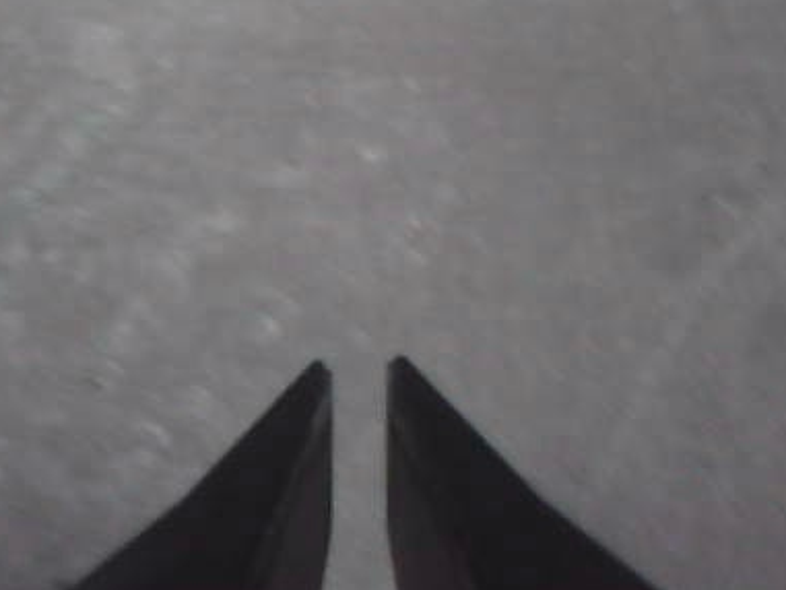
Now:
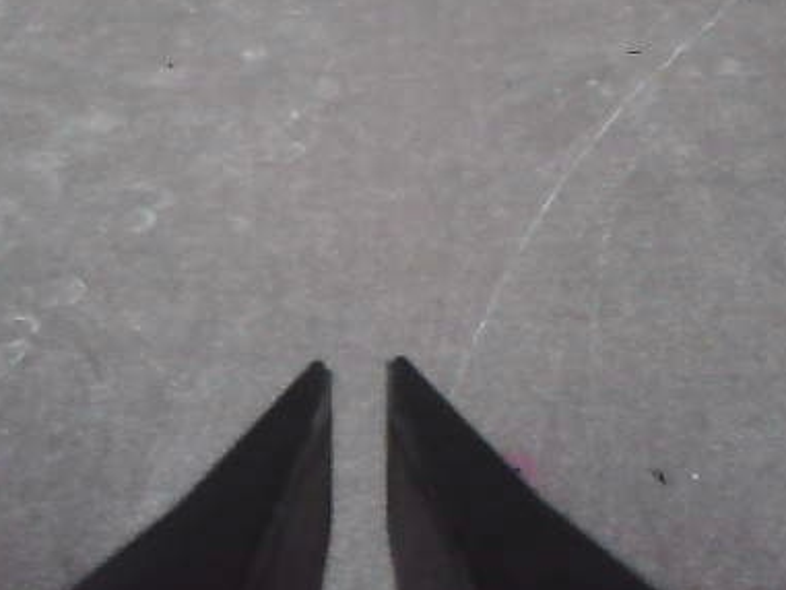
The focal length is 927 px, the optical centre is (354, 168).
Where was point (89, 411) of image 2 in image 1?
hidden
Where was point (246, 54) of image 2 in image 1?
[366, 155]
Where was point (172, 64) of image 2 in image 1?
[293, 162]
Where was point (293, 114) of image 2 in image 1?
[412, 221]
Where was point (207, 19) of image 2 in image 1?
[327, 115]
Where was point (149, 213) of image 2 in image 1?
[270, 320]
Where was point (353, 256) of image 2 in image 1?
[472, 381]
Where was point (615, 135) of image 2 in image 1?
[744, 261]
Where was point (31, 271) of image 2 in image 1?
[158, 375]
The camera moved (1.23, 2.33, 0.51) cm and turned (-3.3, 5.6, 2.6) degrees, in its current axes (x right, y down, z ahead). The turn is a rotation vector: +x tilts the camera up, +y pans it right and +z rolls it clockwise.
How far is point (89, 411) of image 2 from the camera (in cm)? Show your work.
Match in image 1: hidden, so can't triangulate
Depth by eye ≈ 27.2 cm
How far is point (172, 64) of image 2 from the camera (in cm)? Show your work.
Match in image 1: (293, 162)
Lens distortion: small
Without the rotation = (293, 162) rotated by (3.3, -5.6, -2.6) degrees = (199, 113)
Shift in y = 113 − 64 = 49 px
Pixels from centre = 113 − 168 = -55 px
Depth = (focal length × move down − pixels from centre × move ahead) ÷ shift = (927 × 2.33 − (-55) × 0.51) ÷ 49 = (2159.91 − (-28.05)) ÷ 49 = 2187.96 ÷ 49 = 44.7 cm
